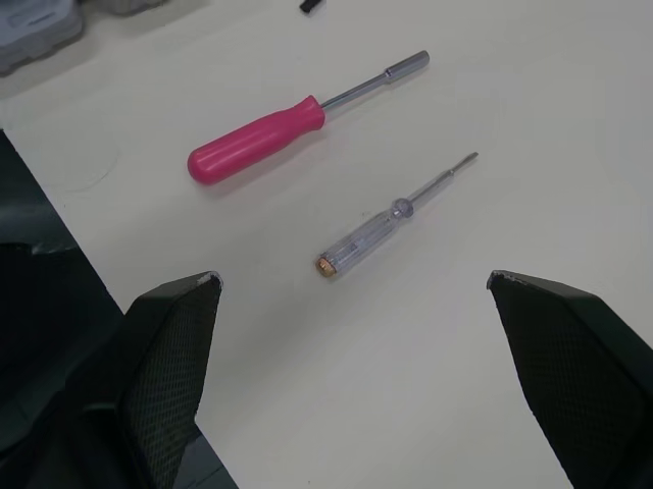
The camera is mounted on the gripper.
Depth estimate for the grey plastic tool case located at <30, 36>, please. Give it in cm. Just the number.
22.5
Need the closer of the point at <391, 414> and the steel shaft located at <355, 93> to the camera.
point at <391, 414>
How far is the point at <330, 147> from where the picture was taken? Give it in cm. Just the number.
26.8
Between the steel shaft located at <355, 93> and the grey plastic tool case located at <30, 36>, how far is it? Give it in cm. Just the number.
19.5
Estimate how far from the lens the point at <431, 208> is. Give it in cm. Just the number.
27.1
